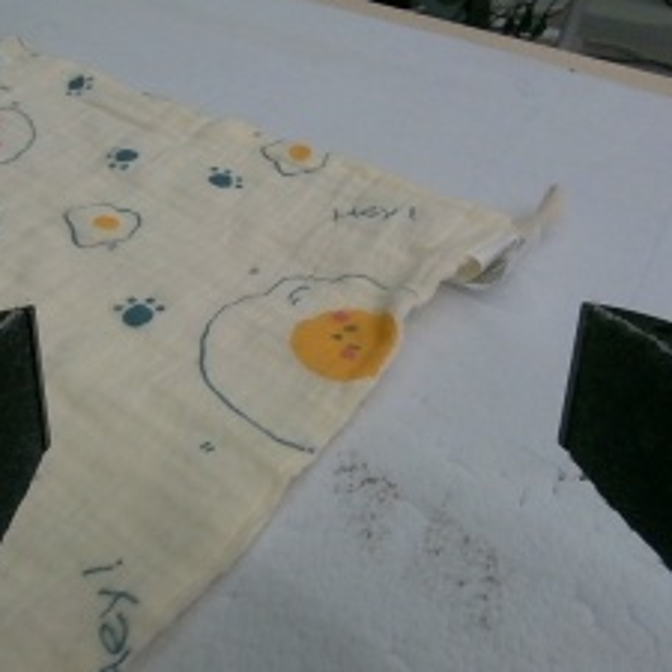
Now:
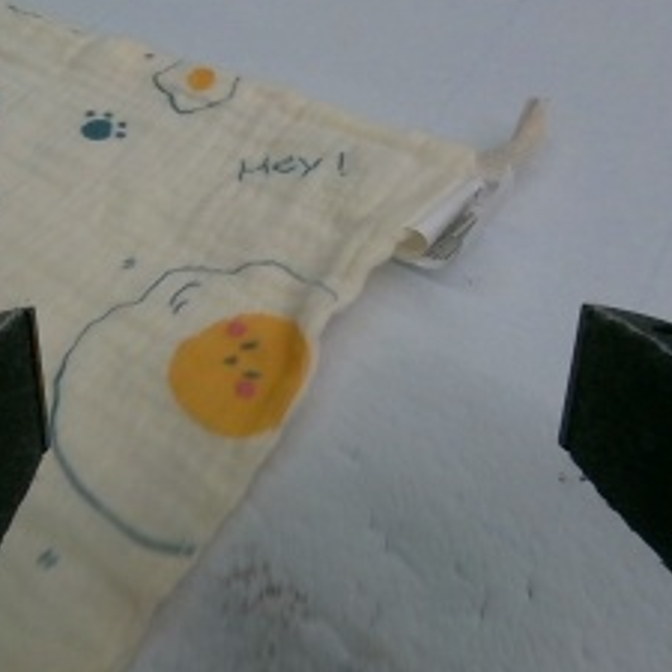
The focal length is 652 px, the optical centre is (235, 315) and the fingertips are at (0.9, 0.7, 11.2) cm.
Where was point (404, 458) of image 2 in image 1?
[464, 405]
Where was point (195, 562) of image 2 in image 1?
[315, 457]
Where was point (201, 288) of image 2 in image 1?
[311, 290]
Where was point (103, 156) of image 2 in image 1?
[227, 199]
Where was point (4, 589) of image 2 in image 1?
[175, 464]
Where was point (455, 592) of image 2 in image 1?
[501, 488]
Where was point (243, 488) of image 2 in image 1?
[348, 414]
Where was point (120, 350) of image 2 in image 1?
[251, 324]
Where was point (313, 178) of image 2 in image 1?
[392, 221]
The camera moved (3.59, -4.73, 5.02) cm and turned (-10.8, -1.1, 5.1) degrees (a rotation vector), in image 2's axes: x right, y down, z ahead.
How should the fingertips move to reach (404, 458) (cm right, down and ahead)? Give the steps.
In image 1: (464, 405)
Lens distortion: small
Without the rotation = (464, 405) rotated by (10.8, 1.1, -5.1) degrees = (479, 261)
Disparity in y = 261 − 458 = -197 px
Pixels from centre = 261 − 315 = -54 px
Depth = (focal length × move down − pixels from centre × move ahead) / disparity = (652 × (-4.73) − (-54) × 5.02) / (-197) = (-3083.96 − (-271.08)) / (-197) = -2812.88 / (-197) = 14.3 cm
Right of the camera = (x − centre x) × depth / focal length = (404 − 235) × 14.3 / 652 = 3.7 cm
Down from the camera = (y − centre y) × depth / focal length = (458 − 315) × 14.3 / 652 = 3.1 cm
From the fingertips = (right, down, depth) − fingertips = (3.7, 3.1, 14.3) − (0.9, 0.7, 11.2) = (2.8, 2.4, 3.1) cm
Between the fingers? no
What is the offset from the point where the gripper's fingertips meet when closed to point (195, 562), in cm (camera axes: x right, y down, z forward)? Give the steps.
In image 1: (315, 457)
Lens distortion: small
Without the rotation = (315, 457) rotated by (10.8, 1.1, -5.1) degrees = (333, 324)
Disparity in y = 324 − 562 = -238 px
Pixels from centre = 324 − 315 = 9 px
Depth = (focal length × move down − pixels from centre × move ahead) / disparity = (652 × (-4.73) − 9 × 5.02) / (-238) = (-3083.96 − 45.18) / (-238) = -3129.14 / (-238) = 13.1 cm
Right of the camera = (x − centre x) × depth / focal length = (195 − 235) × 13.1 / 652 = -0.8 cm
Down from the camera = (y − centre y) × depth / focal length = (562 − 315) × 13.1 / 652 = 5.0 cm
From the fingertips = (right, down, depth) − fingertips = (-0.8, 5.0, 13.1) − (0.9, 0.7, 11.2) = (-1.7, 4.3, 1.9) cm
Between the fingers? no
